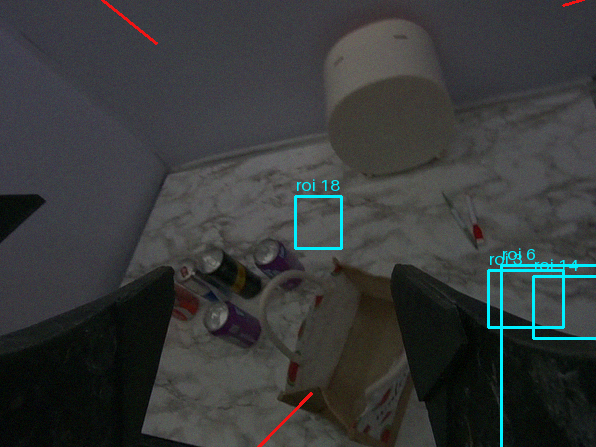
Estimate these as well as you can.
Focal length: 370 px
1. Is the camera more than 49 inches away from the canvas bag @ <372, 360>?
No
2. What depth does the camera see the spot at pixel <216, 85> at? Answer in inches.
Roughly 34.9 inches
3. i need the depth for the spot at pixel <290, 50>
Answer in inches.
Roughly 30.5 inches
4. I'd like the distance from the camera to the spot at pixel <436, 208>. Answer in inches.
Roughly 27.7 inches
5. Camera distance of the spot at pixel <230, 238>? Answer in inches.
Roughly 35.5 inches
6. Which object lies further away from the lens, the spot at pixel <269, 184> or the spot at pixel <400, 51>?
The spot at pixel <269, 184>
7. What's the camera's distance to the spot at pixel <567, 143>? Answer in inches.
Roughly 25.9 inches
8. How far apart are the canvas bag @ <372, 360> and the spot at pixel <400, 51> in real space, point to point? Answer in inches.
Roughly 20.4 inches
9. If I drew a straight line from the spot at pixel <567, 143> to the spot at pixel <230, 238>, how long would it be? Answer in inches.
Roughly 28.5 inches
